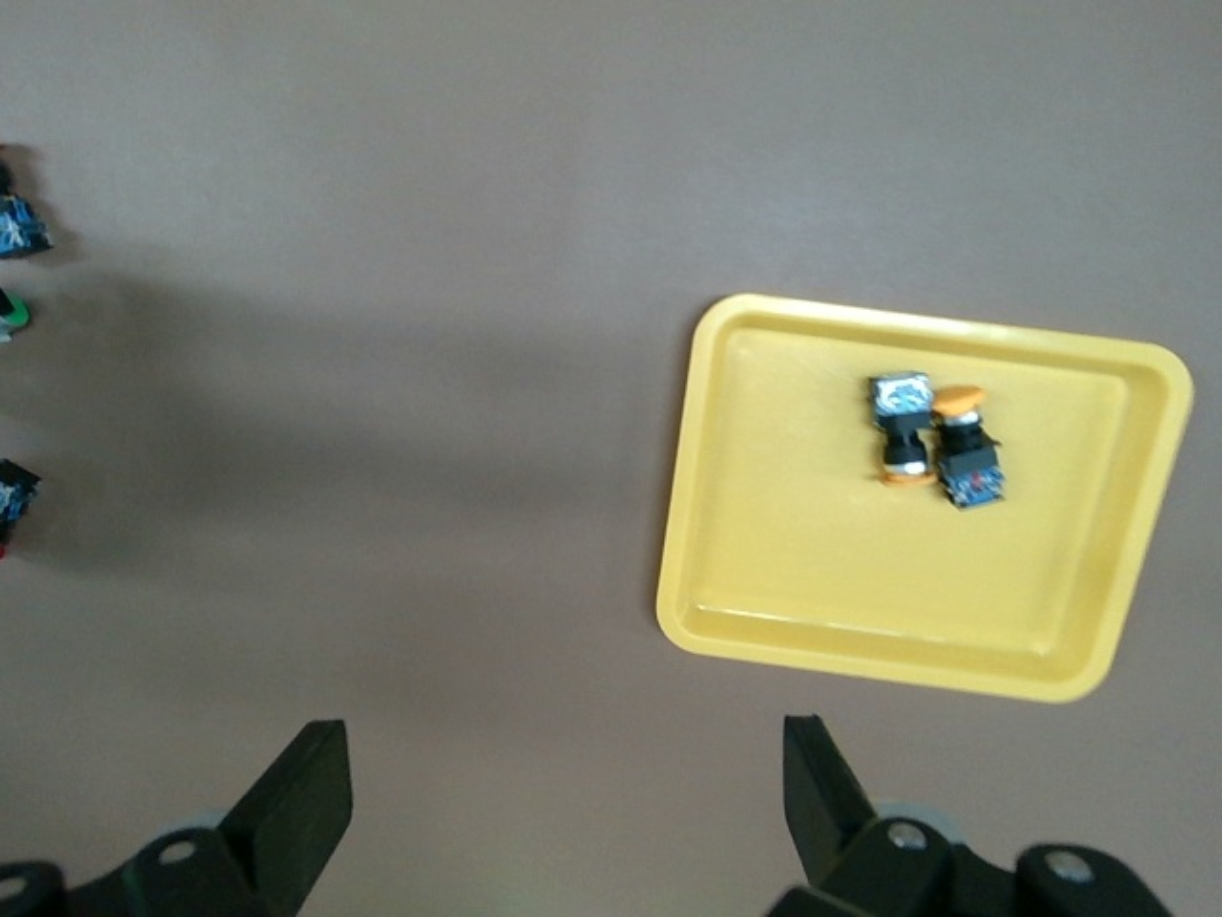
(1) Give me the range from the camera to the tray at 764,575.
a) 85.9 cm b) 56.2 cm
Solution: b)
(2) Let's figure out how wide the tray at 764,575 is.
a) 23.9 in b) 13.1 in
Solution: b)
